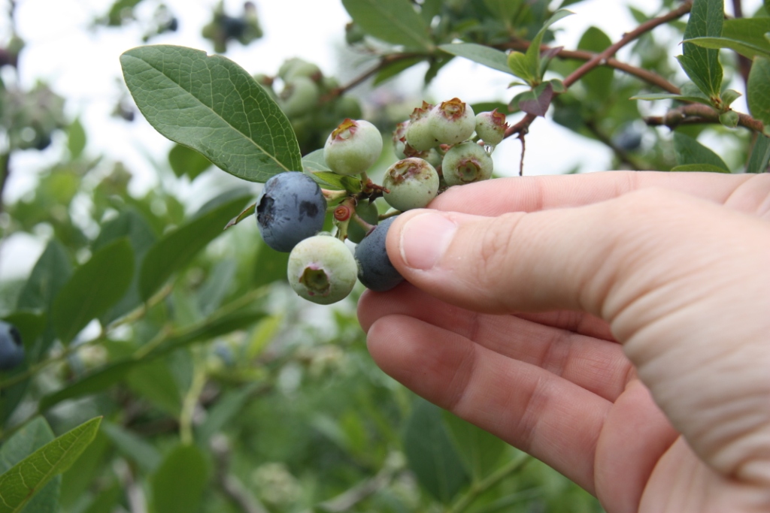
The blueberry cluster at [355, 209] to the large oval leaf at [211, 109], how far?
[A] 0.024 meters
[B] 0.035 meters
B

What is the longest measurement of the blueberry cluster at [355, 209]?
[A] 0.094 meters
[B] 0.051 meters
B

Tell me the width of the large oval leaf at [211, 109] in the real world. In metres, please.
0.019 meters

How much jaw opening does the ripe blue blueberry at [289, 210] require, in metres?
0.015 meters

What's the end-to-end length of the large oval leaf at [211, 109]?
[A] 0.042 meters
[B] 0.009 meters
[C] 0.004 meters
[D] 0.019 meters
A

Grasp planning: width of the blueberry cluster at [355, 209]?
[A] 0.061 meters
[B] 0.017 meters
[C] 0.032 meters
[D] 0.009 meters
C

